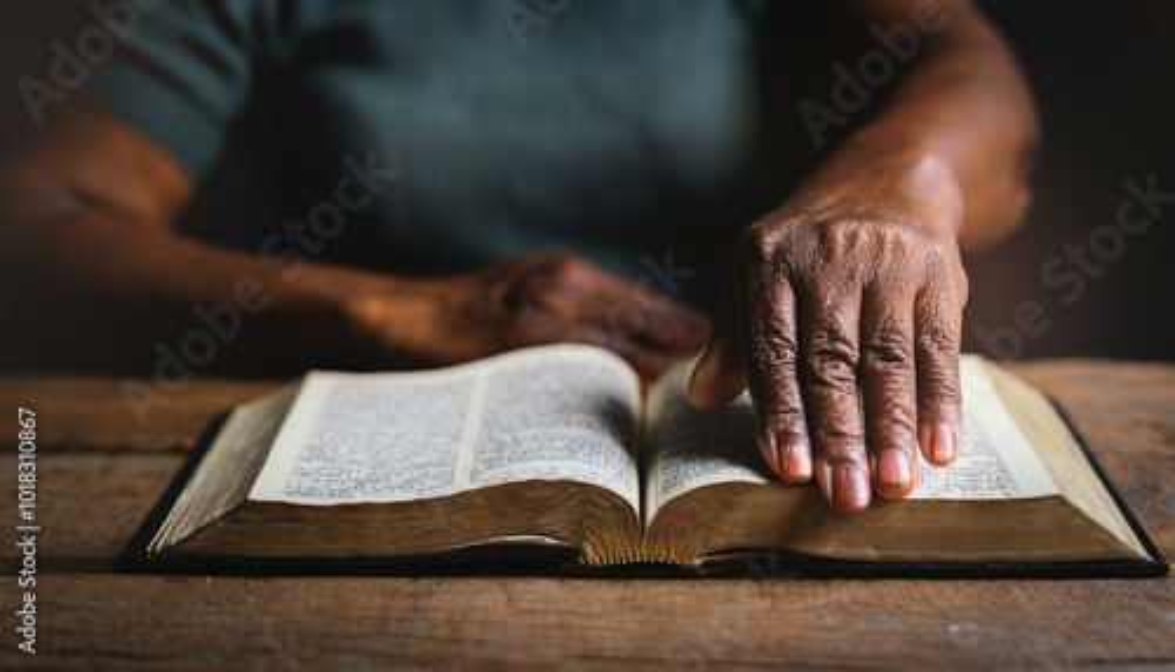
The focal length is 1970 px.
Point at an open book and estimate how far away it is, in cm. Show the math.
Location: (616, 473)
Endpoints: (200, 466), (1124, 508)
Apparent size = sqrt((1124 - 200)^2 + (508 - 466)^2) = 925 px
Actual size ≈ 32.0 cm
Distance = focal length * actual size / apparent size = 1970 * 32.0 / 925 = 68.2 cm
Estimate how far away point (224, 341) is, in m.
0.944
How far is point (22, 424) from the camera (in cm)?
82.2
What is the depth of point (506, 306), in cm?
91.9
